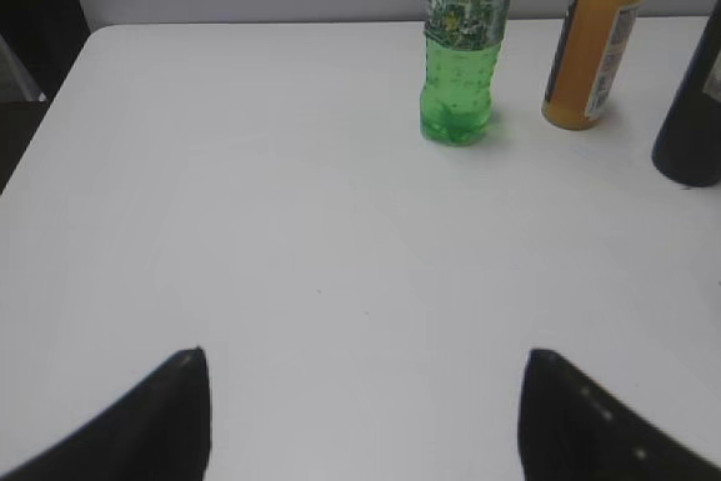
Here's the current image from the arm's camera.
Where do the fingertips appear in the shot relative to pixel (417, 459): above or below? The fingertips appear above pixel (417, 459) in the shot.
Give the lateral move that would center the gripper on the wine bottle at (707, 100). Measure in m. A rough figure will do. Best guess: 0.22 m right.
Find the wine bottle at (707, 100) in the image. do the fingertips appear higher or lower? The fingertips are lower in the image.
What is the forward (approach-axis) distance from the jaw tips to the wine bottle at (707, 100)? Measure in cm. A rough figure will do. Still 29 cm.
